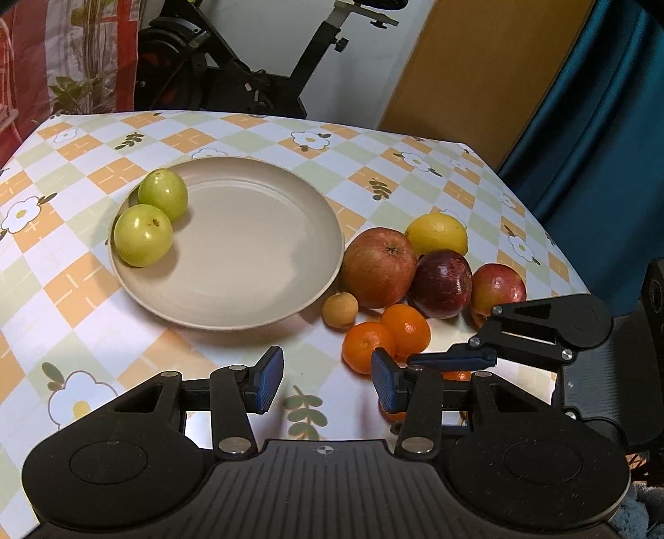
<question>Width across the yellow fruit at (340,307), please.</question>
<answer>26 millimeters</answer>
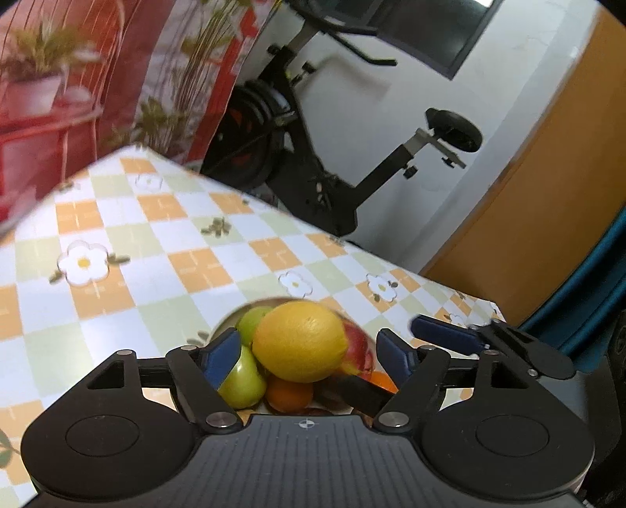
<question>Width across the yellow lemon at (301,342), please.</question>
<answer>59 millimeters</answer>
